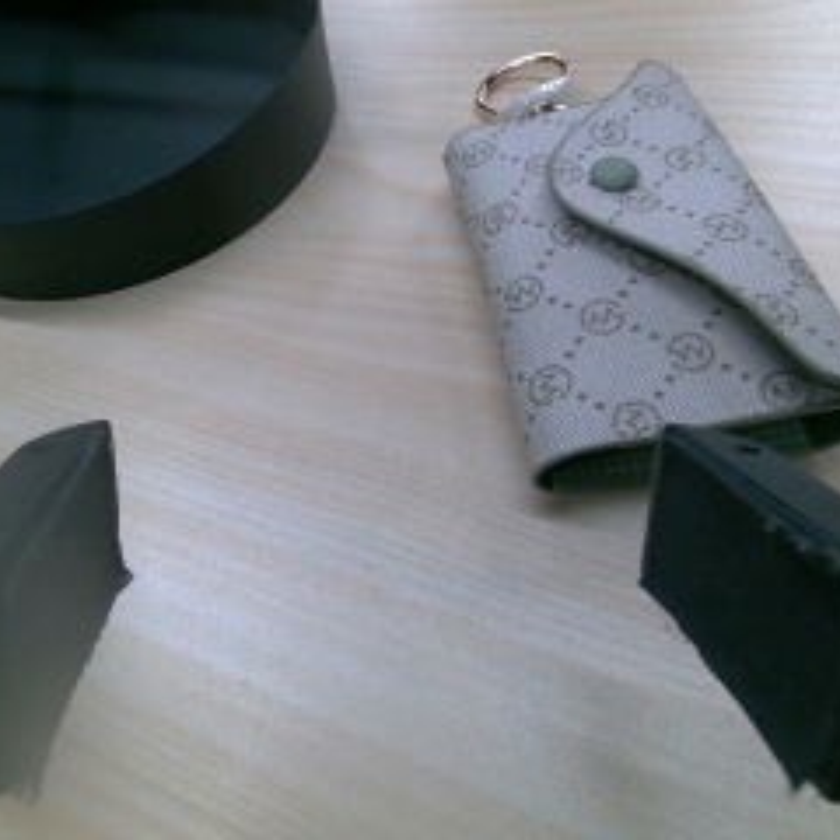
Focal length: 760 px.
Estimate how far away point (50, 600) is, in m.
0.076
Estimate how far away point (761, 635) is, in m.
0.075
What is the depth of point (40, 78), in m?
0.290
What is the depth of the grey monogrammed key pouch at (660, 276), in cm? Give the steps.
Real span ≈ 6.0 cm
Edges: (497, 322), (790, 240)
Span in pixels = √((790 - 497)² + (322 - 240)²) = 304 px
Depth = focal length × real span / span in pixels = 760 × 6.0 / 304 = 15.0 cm
